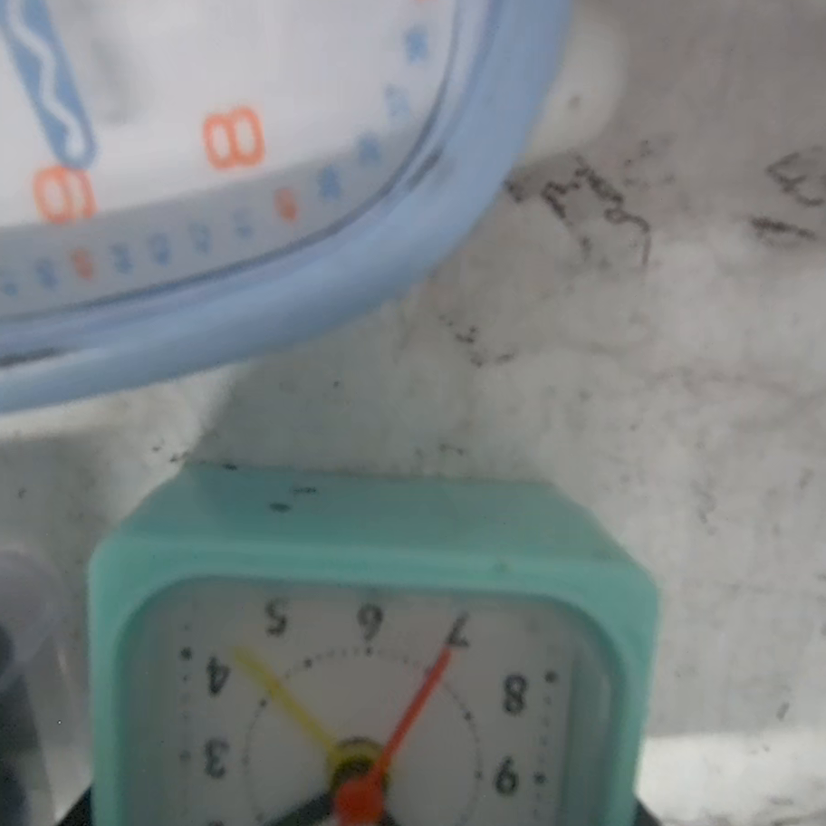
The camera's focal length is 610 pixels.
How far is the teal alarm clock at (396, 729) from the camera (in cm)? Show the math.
Real span ≈ 5.8 cm
Edges: (93, 729), (641, 729)
Apparent span = 641 - 93 = 548 px
Distance from the camera = focal length * real span / apparent span = 610 * 5.8 / 548 = 6.5 cm
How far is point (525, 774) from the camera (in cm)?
6.9
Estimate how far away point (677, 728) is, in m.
0.10
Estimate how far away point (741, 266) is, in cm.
8.2
